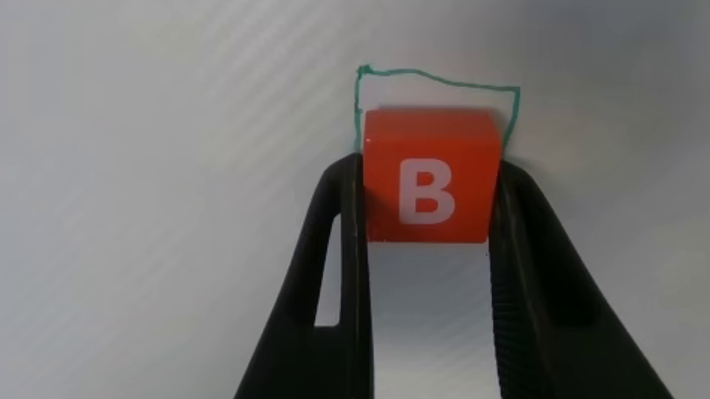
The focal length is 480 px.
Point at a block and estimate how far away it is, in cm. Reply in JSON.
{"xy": [431, 147], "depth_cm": 10.4}
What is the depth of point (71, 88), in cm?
12.4
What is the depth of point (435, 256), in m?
0.140
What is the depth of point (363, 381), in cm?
7.2
